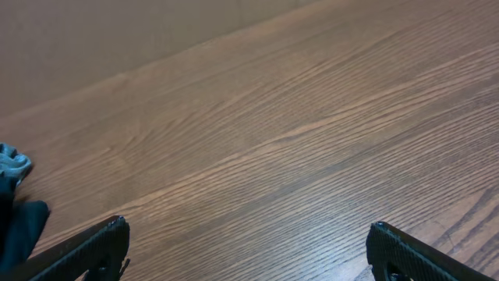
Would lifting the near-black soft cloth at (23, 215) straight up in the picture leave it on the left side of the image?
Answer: yes
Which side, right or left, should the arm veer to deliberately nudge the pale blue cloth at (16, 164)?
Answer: left
